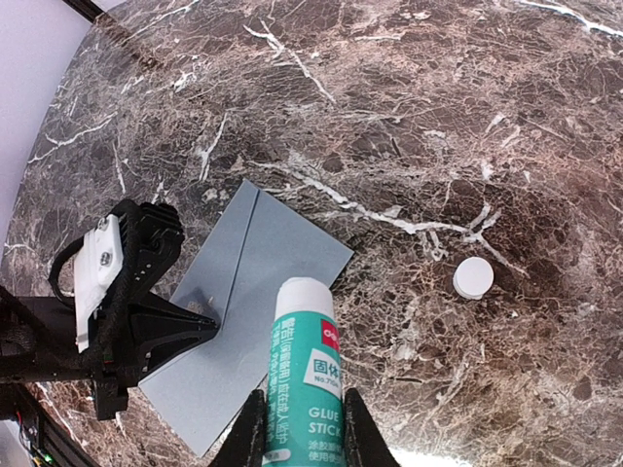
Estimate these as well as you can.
Prompt: Point (311, 410) to point (363, 331), how far in centimeters? A rough figure will do. Format: JSON
Response: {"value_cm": 14}

Prompt: What's the distance to the teal cylindrical glue stick @ (303, 361) from the camera position in centimeters? A rough figure will do. Format: JSON
Response: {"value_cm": 9}

Prompt: farther from camera: point (175, 190) or point (311, 410)? Format: JSON
Response: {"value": "point (175, 190)"}

